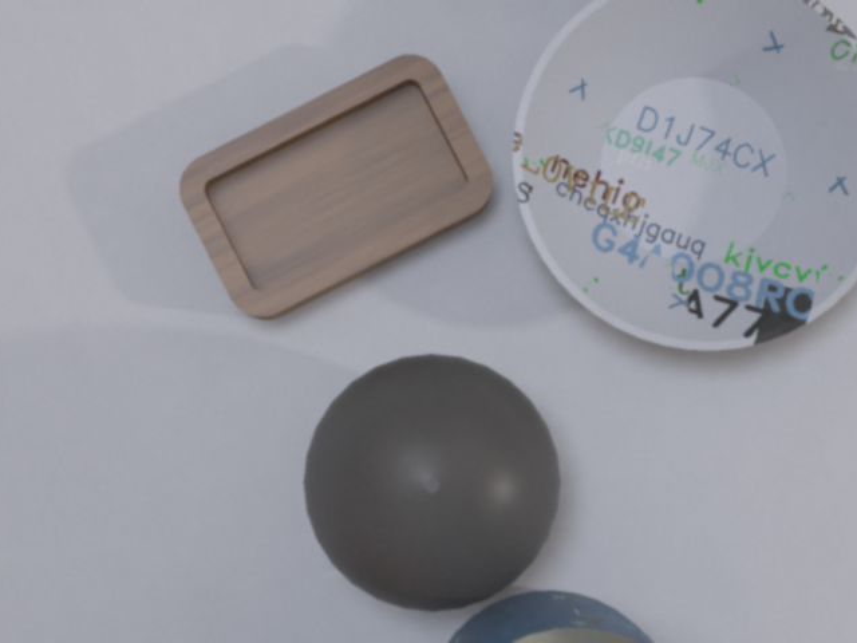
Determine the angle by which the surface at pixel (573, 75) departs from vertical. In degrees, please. 44
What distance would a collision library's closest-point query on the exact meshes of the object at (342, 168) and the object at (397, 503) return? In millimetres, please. 31
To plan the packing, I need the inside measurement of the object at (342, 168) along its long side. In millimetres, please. 70
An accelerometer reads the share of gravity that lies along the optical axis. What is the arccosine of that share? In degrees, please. 4
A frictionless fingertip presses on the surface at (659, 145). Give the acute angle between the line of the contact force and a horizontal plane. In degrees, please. 90
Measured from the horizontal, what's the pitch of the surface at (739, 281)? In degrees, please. 46
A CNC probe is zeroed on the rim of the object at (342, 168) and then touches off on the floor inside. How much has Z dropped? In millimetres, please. 10
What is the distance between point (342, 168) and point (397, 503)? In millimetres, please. 117
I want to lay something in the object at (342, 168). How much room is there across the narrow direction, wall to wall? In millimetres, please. 37
